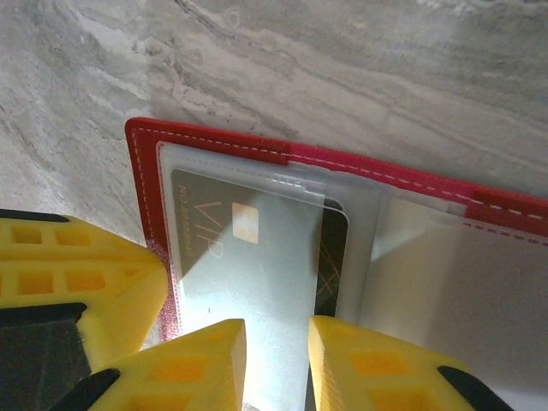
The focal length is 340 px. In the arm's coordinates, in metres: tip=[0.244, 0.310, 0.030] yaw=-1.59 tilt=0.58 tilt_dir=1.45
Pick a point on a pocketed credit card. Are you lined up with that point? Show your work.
Pocketed credit card: pixel (261, 254)
Spot straight below the gripper: (294, 314)
Error right in the image ≈ -0.010 m
Error up in the image ≈ 0.018 m
Image right, in the arm's axes = (cos(yaw), sin(yaw)) = (cos(-1.59), sin(-1.59)) = (-0.019, -1.000)
Image up, in the arm's axes = (-sin(yaw), cos(yaw)) = (1.000, -0.019)
Move = error right · image right + error up · image up = -0.010 · (-0.019, -1.000) + 0.018 · (1.000, -0.019) = (0.018, 0.010) m
New position = tip + move = (0.244, 0.310) + (0.018, 0.010) = (0.262, 0.320) m
Length of the move = √(0.018² + 0.010²) = 0.021 m
Lined up (within 0.02 m)? 0.021 ≥ 0.02, so no
